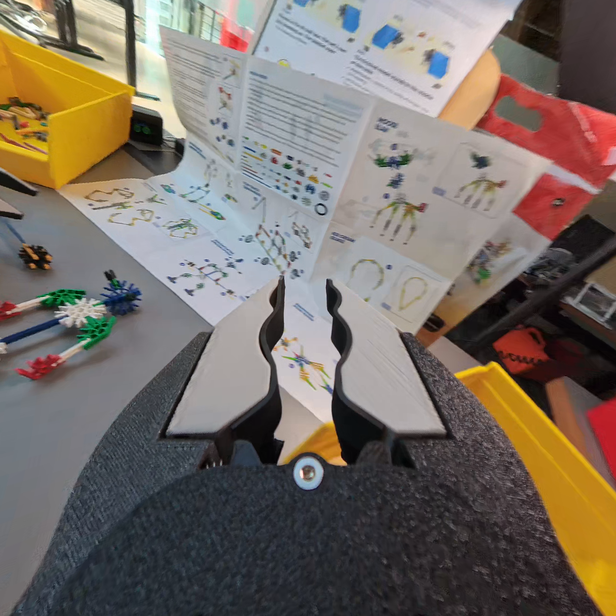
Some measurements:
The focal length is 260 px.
Relative to point (x=355, y=308), point (x=48, y=368) is further back by 10.8 cm.
The real-world distance between point (x=355, y=308) and point (x=18, y=341) is approximately 31.0 cm.
Of the pair point (x=507, y=0) and point (x=213, y=177), the one farther out is point (x=213, y=177).
The nearer to the camera, of point (x=22, y=300) and point (x=562, y=305), is point (x=22, y=300).
The estimated depth of point (x=18, y=341) from the camera is 23.5 cm.
Point (x=213, y=177) and point (x=48, y=368) sit about 40.6 cm from each other.
